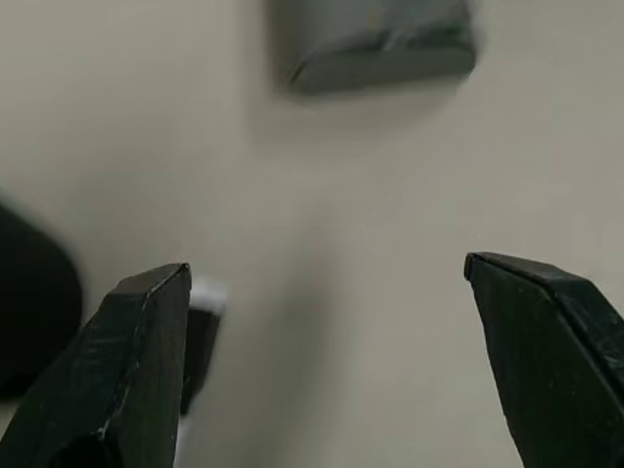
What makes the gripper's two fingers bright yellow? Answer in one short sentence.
The gripper's fingers aren't yellow; they are black.
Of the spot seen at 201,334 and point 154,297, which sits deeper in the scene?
The spot seen at 201,334
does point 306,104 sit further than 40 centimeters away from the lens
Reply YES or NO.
NO
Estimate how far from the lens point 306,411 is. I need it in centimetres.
About 15.8 centimeters
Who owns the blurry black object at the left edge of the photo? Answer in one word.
Unknown
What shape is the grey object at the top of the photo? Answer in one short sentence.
It looks roughly rectangular, like a box or packet.
